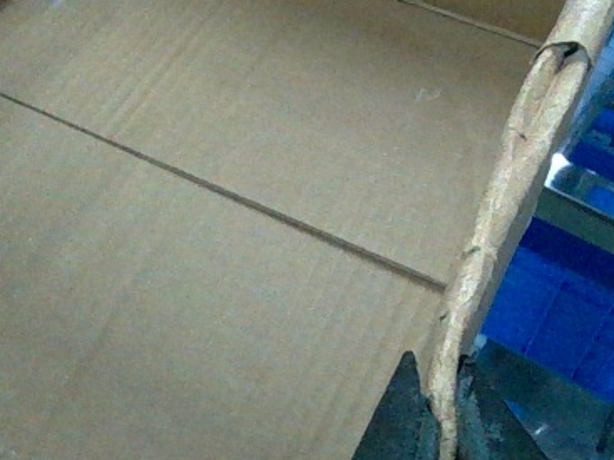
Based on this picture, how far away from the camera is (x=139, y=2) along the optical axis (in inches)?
14.84

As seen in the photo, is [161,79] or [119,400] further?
[161,79]

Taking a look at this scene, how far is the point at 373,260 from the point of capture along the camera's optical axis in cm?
29.3

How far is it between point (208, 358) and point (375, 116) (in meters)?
0.14

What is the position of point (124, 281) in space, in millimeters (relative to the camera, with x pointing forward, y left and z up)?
(300, 79, -22)

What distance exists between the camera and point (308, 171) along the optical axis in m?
0.32

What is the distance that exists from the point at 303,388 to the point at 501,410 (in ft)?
0.64

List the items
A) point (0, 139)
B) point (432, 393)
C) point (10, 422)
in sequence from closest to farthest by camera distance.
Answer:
point (432, 393)
point (10, 422)
point (0, 139)

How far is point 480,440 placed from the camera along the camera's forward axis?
0.08m

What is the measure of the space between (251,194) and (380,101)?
0.266ft

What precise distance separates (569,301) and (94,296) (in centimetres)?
65.9

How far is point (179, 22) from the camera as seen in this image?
0.37m

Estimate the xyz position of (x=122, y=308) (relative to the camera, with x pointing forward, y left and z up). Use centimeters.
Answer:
(29.4, 7.8, -3.3)

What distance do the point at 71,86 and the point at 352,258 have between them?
6.82 inches

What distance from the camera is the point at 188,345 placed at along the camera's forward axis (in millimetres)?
284

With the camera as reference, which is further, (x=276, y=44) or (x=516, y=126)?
(x=276, y=44)

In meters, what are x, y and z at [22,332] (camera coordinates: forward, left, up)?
(0.293, 0.118, -0.043)

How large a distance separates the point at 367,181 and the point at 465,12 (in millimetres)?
114

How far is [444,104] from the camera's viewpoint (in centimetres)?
32.9

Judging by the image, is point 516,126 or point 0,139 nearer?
point 516,126

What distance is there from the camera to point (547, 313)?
83.4 cm

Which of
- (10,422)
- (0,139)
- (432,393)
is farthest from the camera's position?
(0,139)

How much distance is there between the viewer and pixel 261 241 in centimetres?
30.2
